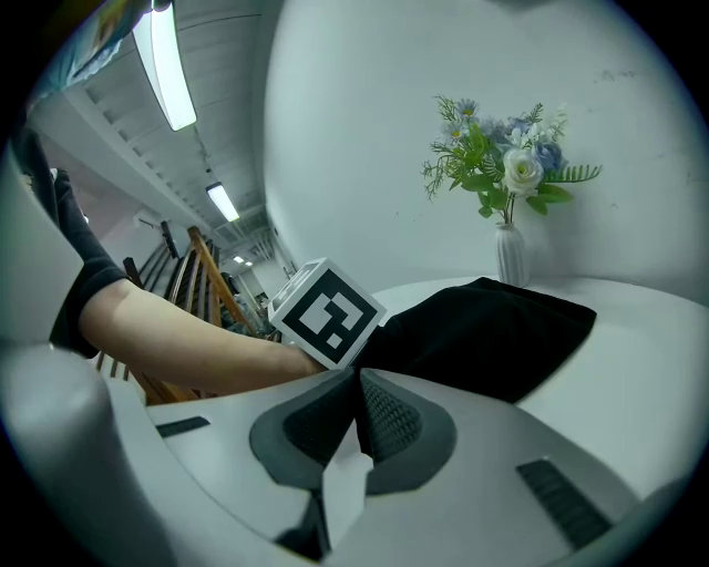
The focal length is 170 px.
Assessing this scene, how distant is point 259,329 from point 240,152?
9.865 feet

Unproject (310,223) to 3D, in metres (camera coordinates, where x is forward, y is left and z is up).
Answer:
(1.216, 0.356, 0.479)

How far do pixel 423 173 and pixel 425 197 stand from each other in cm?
17.0

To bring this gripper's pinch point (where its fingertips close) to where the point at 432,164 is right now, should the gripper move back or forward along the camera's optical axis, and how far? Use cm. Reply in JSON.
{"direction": "forward", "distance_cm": 10.9}

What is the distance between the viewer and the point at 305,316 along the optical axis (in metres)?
0.114

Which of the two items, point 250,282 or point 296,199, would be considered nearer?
point 296,199

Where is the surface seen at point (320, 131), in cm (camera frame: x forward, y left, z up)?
(55.3, 15.4, 65.4)

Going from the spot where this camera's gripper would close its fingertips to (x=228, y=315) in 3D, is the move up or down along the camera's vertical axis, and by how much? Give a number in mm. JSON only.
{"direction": "down", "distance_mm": 431}

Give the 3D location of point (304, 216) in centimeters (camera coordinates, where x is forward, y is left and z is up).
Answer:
(127.1, 43.1, 56.1)

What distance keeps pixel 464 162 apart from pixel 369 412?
0.298m

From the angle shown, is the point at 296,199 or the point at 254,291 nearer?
the point at 296,199

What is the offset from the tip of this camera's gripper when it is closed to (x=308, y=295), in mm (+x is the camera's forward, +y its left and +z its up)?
(10, 27, 46)

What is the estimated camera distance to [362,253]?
80.7 cm

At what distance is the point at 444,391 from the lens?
7.0 cm

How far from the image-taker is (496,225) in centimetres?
25.1

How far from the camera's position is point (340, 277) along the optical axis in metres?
0.124

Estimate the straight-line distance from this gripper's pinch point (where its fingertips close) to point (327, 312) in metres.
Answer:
0.038

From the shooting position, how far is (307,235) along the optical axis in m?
1.443

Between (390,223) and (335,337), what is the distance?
1.688ft

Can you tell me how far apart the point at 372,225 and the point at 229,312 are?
9.088 ft

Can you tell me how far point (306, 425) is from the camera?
61mm

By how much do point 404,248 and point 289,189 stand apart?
1216 mm

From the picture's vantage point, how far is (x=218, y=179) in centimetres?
179.6

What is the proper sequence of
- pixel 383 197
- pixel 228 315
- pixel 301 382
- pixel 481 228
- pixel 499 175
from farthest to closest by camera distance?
pixel 228 315, pixel 383 197, pixel 481 228, pixel 499 175, pixel 301 382

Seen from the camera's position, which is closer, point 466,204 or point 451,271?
point 466,204

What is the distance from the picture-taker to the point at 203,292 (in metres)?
1.571

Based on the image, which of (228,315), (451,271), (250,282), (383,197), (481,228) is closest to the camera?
(481,228)
